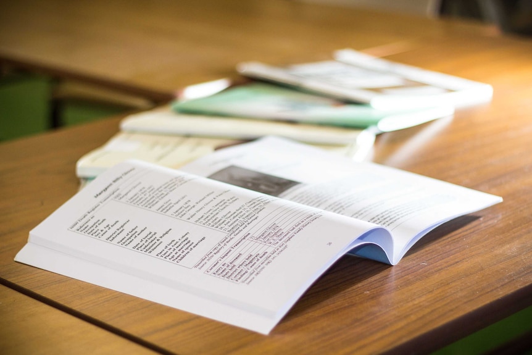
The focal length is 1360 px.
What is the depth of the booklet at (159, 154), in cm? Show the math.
Edge pixels: (77, 161), (237, 141)
Actual size: about 19.6 cm
Size in the image = sqrt((237 - 77)^2 + (161 - 141)^2) = 161 px
Depth = focal length * actual size / size in the image = 1360 * 19.6 / 161 = 165.6 cm
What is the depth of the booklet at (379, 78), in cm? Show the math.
Edge pixels: (237, 66), (492, 97)
Actual size: about 35.9 cm
Size in the image = sqrt((492 - 237)^2 + (97 - 66)^2) = 257 px
Depth = focal length * actual size / size in the image = 1360 * 35.9 / 257 = 190.0 cm
